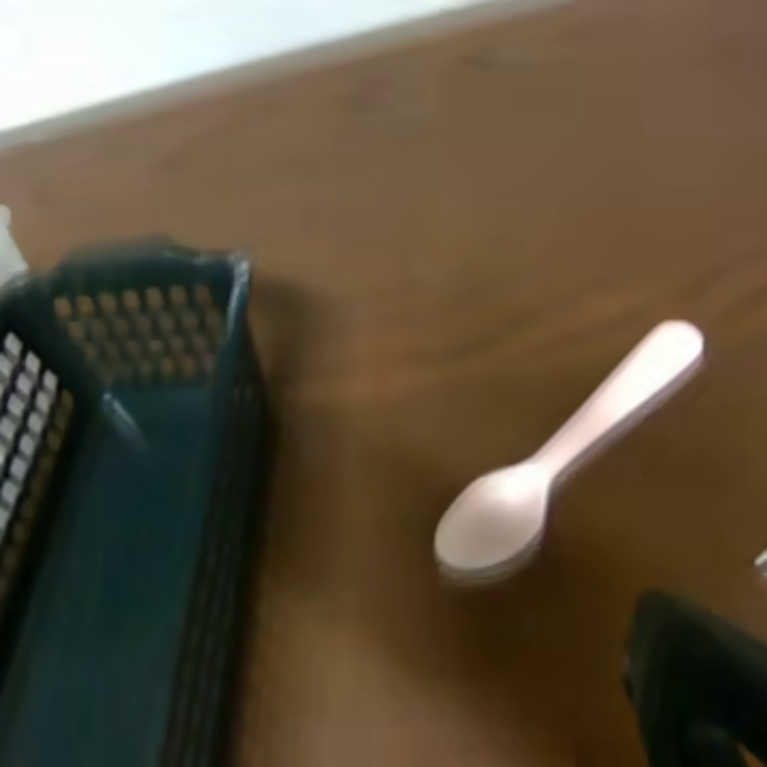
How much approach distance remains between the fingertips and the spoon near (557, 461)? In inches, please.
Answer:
roughly 7.0 in
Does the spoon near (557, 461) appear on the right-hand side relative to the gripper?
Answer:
yep
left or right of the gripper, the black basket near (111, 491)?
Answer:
left
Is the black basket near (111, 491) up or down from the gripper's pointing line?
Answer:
down
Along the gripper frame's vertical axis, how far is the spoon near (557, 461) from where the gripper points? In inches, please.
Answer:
3.2 in down
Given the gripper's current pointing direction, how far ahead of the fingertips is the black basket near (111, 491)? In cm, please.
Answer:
roughly 21.2 cm
